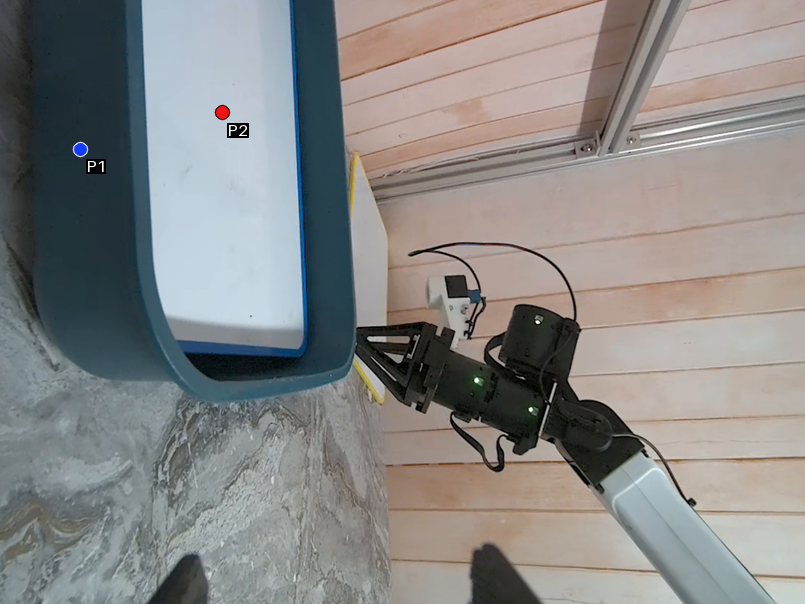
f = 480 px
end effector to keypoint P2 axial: 26.2 cm
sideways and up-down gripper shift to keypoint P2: 7.5 cm to the left, 4.5 cm up
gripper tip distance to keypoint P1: 15.6 cm
